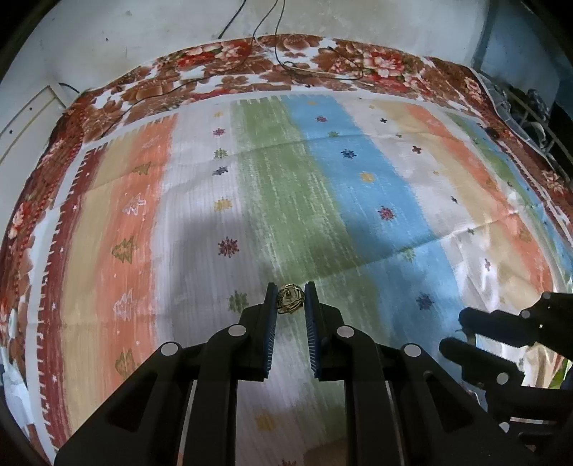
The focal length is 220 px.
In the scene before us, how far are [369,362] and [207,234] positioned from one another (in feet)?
0.69

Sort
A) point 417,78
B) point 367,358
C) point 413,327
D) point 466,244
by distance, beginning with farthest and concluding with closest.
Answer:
point 417,78, point 466,244, point 413,327, point 367,358

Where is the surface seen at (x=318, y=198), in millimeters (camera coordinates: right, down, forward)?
(34, -46, 262)

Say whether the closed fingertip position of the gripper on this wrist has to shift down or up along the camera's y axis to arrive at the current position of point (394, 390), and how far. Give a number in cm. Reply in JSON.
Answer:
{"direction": "down", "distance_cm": 1.9}

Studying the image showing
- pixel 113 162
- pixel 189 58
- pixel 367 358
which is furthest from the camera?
pixel 189 58

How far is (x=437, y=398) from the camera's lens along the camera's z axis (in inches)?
1.70

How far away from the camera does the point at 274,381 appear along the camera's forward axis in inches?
6.25

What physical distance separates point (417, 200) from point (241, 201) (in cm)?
23.5

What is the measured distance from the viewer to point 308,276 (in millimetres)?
212

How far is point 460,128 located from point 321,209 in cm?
57.5

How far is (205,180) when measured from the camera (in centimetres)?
27.2

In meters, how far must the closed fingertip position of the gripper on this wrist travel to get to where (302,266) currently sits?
0.09

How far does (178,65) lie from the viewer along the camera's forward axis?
508mm

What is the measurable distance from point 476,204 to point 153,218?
1.632 feet

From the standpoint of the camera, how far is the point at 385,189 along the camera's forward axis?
274 mm

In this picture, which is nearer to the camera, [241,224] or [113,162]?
[241,224]

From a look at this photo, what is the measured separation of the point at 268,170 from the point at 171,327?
0.22 metres

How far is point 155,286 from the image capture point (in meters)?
0.19

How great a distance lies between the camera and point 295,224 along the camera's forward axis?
24.2cm

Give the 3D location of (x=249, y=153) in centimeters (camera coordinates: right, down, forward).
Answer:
(-6.0, -12.2, 30.3)

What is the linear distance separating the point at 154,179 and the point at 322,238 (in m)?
0.25

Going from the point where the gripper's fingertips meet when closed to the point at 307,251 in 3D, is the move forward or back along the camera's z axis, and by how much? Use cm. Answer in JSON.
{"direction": "forward", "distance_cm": 9.5}

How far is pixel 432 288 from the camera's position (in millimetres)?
207

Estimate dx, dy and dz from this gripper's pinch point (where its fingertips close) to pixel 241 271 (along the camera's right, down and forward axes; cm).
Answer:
(-4.8, 0.0, 8.1)

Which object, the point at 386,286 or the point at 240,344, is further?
the point at 386,286

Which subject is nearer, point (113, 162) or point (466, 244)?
point (466, 244)

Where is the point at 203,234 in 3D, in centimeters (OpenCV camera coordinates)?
(-9.5, -0.3, 23.0)
